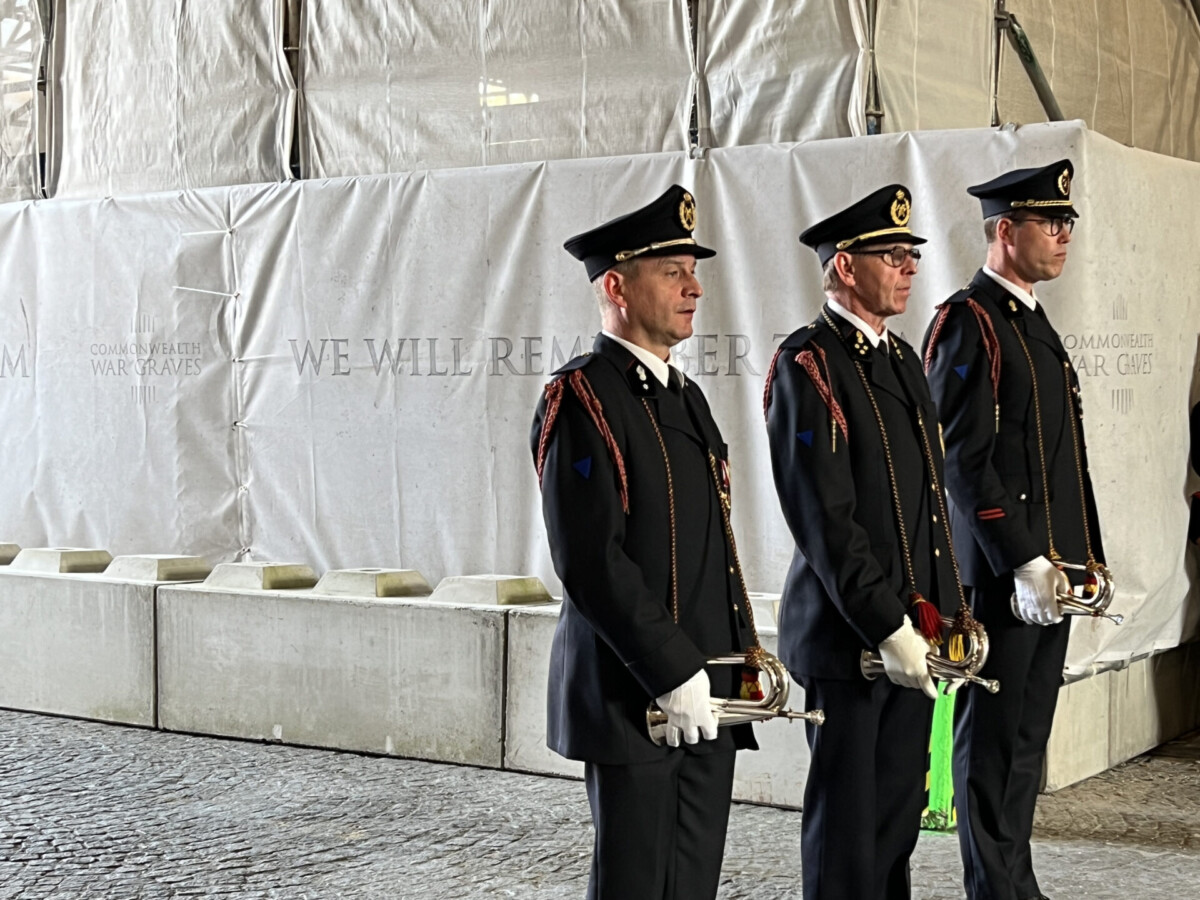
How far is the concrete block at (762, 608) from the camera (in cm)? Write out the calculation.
Opposite edges: (764, 592), (764, 628)
Real size ~ 14.5 cm
Size in the image = 628 - 592 = 36 px
Focal length ~ 3460 px
Distance from the camera = focal length * real size / size in the image = 3460 * 14.5 / 36 = 1393.6 cm
